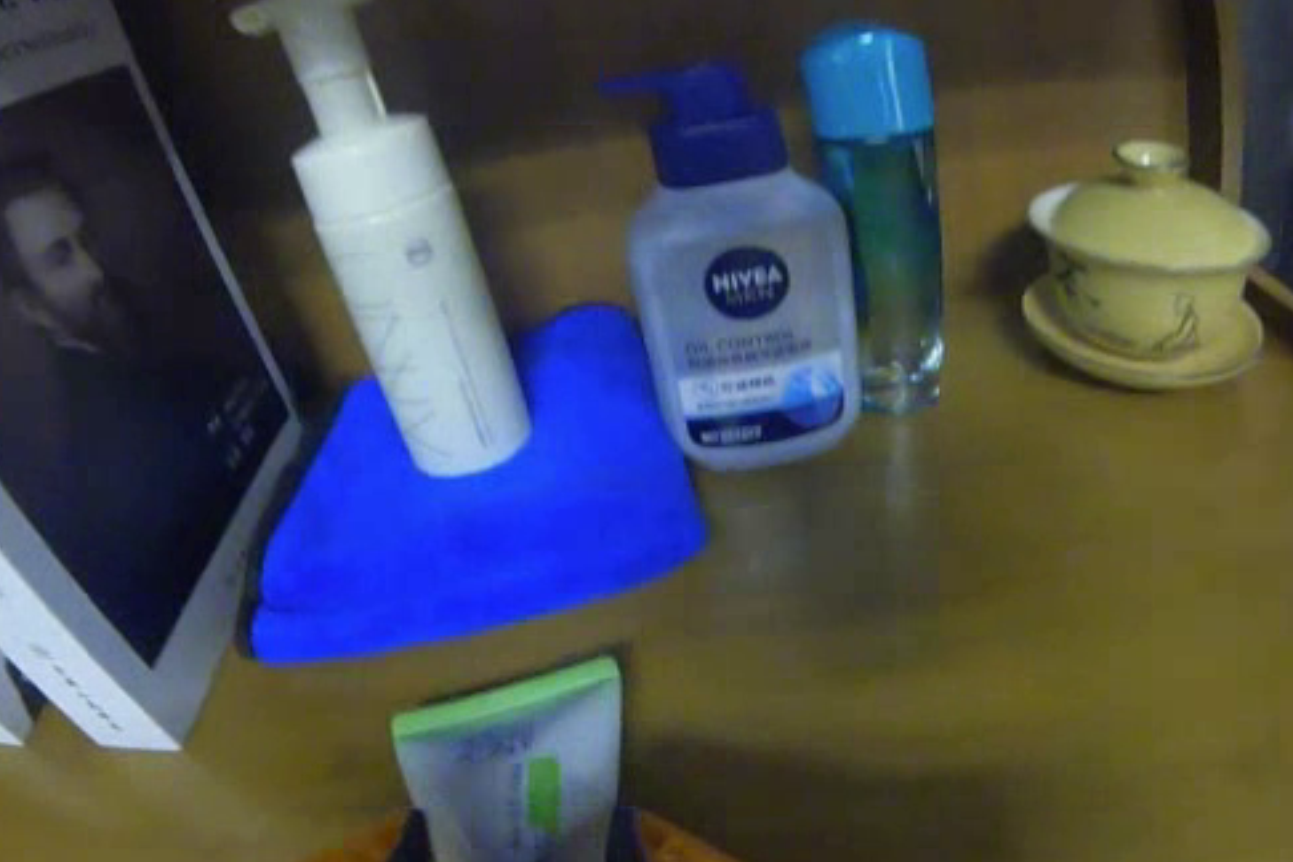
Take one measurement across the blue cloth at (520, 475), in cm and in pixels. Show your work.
Actual span ≈ 12.7 cm
Endpoints: (265, 567), (663, 425)
Apparent span = sqrt((663 - 265)^2 + (567 - 425)^2) = 423 px
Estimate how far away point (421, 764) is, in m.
0.192
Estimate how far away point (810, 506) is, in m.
0.246
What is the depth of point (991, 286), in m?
0.321
